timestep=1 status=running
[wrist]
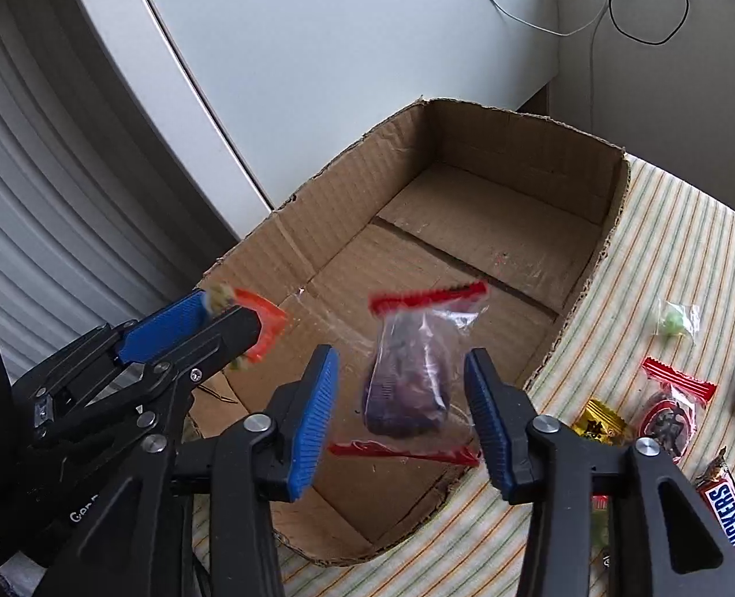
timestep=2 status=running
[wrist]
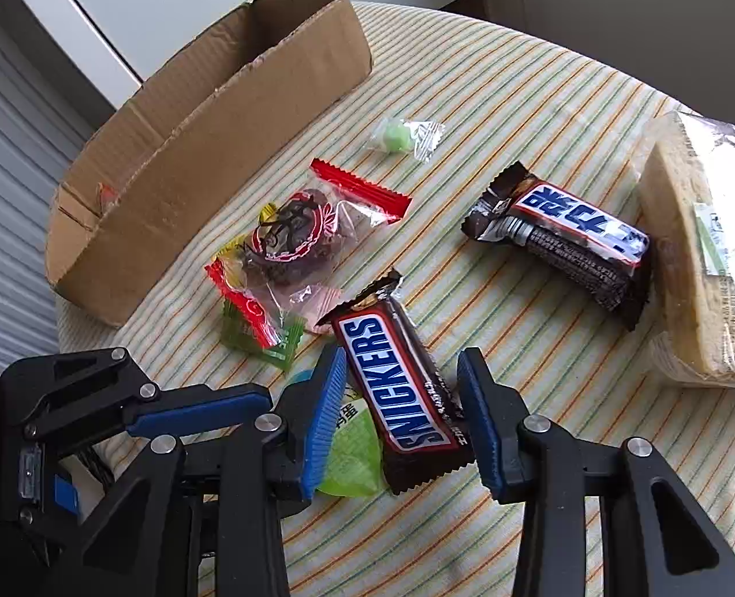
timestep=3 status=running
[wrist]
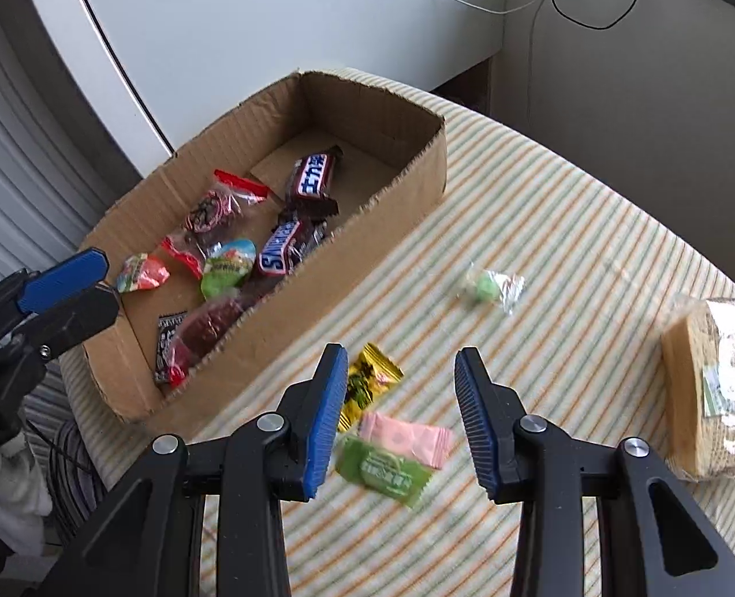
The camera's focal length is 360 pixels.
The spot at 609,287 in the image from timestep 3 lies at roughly 19cm from the camera.
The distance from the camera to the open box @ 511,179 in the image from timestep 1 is 24cm.
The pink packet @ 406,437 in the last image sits 18cm from the camera.
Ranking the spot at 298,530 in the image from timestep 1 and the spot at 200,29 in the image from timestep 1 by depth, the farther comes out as the spot at 200,29 in the image from timestep 1.
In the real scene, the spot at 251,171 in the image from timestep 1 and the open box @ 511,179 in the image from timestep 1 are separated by 21cm, point to point.
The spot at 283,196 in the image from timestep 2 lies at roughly 19cm from the camera.
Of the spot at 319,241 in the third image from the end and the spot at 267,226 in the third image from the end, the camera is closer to the spot at 267,226 in the third image from the end.
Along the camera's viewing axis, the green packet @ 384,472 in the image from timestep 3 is 17cm out.
